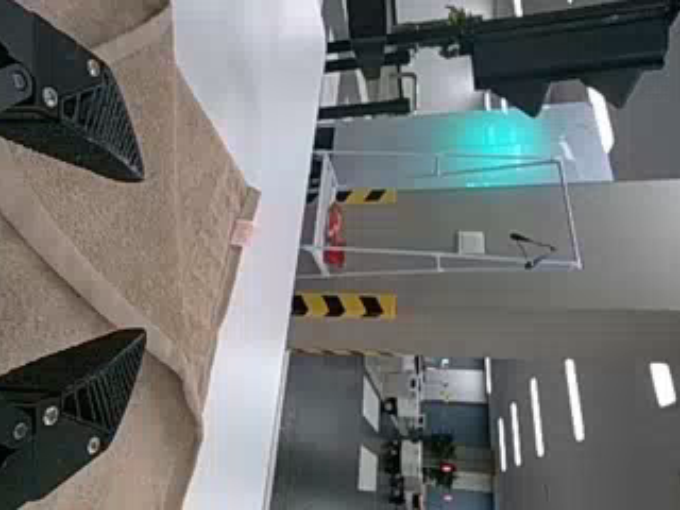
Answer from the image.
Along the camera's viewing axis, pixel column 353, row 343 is 9 feet out.
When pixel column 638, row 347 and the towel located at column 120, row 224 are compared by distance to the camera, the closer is the towel located at column 120, row 224.
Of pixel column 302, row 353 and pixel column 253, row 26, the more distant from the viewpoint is pixel column 302, row 353.
